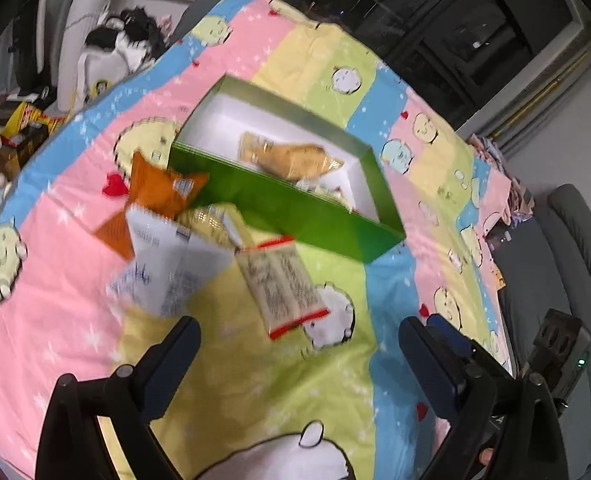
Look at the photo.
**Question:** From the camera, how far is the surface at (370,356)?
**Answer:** Its depth is about 0.241 m.

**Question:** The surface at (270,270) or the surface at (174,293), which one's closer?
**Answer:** The surface at (174,293) is nearer the lens.

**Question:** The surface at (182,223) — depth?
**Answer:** 0.170 m.

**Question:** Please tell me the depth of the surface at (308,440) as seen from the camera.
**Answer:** About 0.151 m from the camera.

